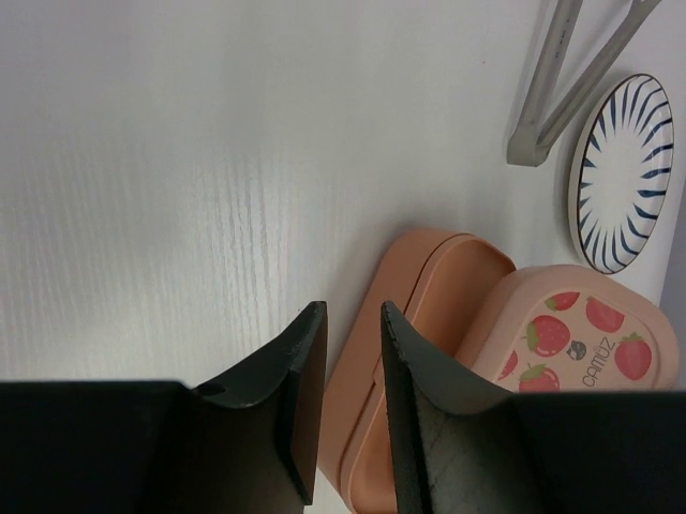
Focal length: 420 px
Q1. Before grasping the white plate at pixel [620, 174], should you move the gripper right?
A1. Yes

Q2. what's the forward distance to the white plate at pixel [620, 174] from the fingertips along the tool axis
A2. 10.8 in

